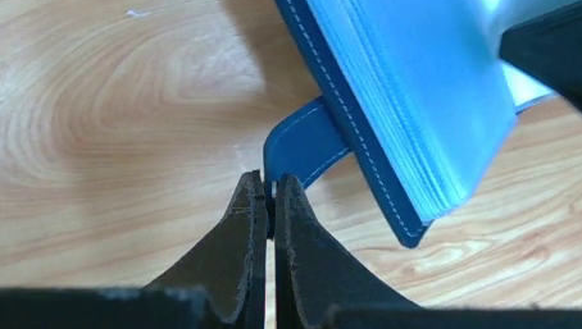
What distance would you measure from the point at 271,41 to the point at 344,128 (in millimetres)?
44

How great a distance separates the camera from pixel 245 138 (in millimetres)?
198

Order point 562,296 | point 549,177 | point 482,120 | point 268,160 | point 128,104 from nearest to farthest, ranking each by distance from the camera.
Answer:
point 268,160
point 128,104
point 482,120
point 549,177
point 562,296

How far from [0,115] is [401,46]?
127 millimetres

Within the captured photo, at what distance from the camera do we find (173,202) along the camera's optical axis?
0.193 meters

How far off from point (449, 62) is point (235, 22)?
7.6cm

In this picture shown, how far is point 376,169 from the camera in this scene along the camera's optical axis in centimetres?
18.2

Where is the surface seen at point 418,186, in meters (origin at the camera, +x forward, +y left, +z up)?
(0.188, -0.043, -0.007)

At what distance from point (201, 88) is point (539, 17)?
0.120 m

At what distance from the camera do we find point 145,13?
174 mm

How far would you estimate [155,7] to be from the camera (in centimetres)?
17.5

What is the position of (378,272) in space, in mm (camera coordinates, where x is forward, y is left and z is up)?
(234, -36, -44)

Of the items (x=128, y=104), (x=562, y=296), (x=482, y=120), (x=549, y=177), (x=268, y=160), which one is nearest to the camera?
(x=268, y=160)

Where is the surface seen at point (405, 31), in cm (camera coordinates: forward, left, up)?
(17.9, -3.7, 4.4)

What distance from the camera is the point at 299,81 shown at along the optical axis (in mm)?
200

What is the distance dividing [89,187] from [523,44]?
6.28 inches

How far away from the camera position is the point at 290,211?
0.115m

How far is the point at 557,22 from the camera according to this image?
0.183 meters

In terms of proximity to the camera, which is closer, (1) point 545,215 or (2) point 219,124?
(2) point 219,124

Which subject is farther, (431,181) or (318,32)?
(431,181)

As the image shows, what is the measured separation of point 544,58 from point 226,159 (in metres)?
0.118

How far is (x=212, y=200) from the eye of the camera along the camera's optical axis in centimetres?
19.8

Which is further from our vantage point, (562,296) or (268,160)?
(562,296)
